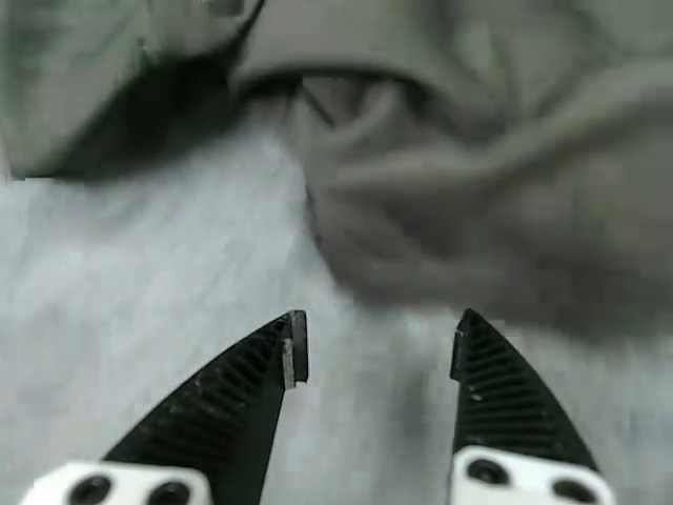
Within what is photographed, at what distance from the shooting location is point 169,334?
152 mm

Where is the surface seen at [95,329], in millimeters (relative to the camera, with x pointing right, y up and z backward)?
(-72, -26, -153)

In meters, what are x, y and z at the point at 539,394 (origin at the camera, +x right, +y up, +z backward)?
(0.042, -0.029, -0.094)

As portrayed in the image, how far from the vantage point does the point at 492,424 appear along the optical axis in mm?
87

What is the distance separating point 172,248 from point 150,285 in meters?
0.014

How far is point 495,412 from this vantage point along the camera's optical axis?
0.294 ft

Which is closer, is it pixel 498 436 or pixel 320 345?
pixel 498 436

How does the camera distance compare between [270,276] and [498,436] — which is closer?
[498,436]

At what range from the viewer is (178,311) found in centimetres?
15.2

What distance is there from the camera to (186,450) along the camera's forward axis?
8.2 centimetres

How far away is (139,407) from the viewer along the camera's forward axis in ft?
0.498

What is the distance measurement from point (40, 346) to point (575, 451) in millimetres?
151

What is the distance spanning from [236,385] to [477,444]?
48 mm

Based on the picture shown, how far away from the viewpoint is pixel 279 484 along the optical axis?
0.148 meters

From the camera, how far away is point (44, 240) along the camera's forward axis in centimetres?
15.3

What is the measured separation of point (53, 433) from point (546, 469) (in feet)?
0.480

